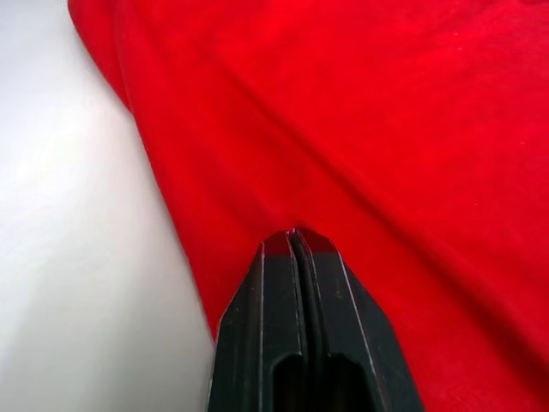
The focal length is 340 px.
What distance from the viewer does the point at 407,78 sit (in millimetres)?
140

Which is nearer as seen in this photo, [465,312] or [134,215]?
[465,312]

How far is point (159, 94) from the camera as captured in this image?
0.144 m

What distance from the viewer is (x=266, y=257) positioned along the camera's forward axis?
0.075 m

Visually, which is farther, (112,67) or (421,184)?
(112,67)

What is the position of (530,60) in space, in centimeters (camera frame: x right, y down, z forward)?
(11.0, -6.1, 14.2)

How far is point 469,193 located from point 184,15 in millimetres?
165

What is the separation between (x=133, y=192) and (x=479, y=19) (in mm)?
180

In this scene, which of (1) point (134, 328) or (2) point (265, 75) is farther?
(2) point (265, 75)

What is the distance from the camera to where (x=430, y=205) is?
0.103 meters

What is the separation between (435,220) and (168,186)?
86 millimetres

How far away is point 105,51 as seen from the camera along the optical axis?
17.2cm

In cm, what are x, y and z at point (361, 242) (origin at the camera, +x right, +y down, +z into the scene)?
(2.6, 1.2, 10.0)

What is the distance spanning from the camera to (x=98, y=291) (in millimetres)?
105

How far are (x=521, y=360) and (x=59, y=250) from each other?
13.9cm

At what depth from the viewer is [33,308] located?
0.338 ft

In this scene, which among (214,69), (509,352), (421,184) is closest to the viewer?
(509,352)

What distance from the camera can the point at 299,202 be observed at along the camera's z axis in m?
0.108

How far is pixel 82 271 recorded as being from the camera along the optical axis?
0.110 metres

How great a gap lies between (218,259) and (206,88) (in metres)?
0.084

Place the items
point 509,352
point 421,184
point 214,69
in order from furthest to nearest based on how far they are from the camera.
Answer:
point 214,69, point 421,184, point 509,352

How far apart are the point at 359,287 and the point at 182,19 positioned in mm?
172

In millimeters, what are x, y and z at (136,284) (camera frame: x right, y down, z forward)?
(-44, 26, 106)
